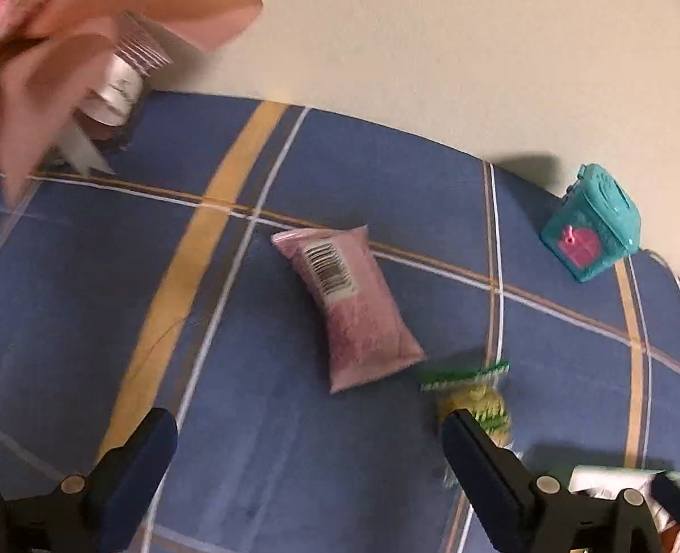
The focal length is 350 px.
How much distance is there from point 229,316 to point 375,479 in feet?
0.45

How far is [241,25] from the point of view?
0.18 meters

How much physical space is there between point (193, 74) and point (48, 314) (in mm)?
274

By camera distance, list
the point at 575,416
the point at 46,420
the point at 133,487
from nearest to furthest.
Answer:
the point at 133,487, the point at 46,420, the point at 575,416

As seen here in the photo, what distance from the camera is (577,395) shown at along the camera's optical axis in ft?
0.78

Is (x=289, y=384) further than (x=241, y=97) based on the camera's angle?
No

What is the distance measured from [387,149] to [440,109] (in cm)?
7.2

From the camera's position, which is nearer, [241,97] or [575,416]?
[575,416]

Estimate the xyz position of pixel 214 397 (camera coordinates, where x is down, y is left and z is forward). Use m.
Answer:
(0.072, 0.075, 0.189)

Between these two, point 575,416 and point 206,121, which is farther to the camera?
point 206,121

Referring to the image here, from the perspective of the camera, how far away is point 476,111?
0.30m

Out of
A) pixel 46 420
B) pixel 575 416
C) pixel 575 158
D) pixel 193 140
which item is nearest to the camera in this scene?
pixel 46 420

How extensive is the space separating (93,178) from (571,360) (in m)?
0.45

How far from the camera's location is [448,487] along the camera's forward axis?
18.9cm

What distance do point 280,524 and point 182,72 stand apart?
412 millimetres

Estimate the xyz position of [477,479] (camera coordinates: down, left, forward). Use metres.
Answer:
(0.055, -0.040, 0.080)

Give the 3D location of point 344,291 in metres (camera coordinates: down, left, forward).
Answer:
(0.008, -0.002, 0.199)

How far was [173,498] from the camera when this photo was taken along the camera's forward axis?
0.15m

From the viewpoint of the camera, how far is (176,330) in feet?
0.67

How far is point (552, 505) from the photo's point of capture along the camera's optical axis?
0.184 ft

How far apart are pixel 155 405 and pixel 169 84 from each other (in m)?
0.33

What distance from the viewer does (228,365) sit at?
20.0cm

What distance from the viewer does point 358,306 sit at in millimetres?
197
